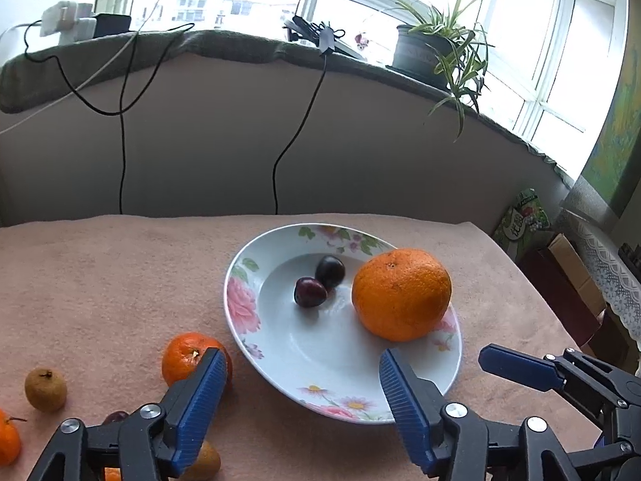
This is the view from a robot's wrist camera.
[request] Please tell me the depth of the orange near (x=400, y=291) as seen from the camera. Give it in cm. Just the number.
[reply] 18.4
[request] Would a ruler show the dark cherry near (x=310, y=293) as wider than 1 centimeter? Write 1 for yes and 0 for no.
[reply] 1
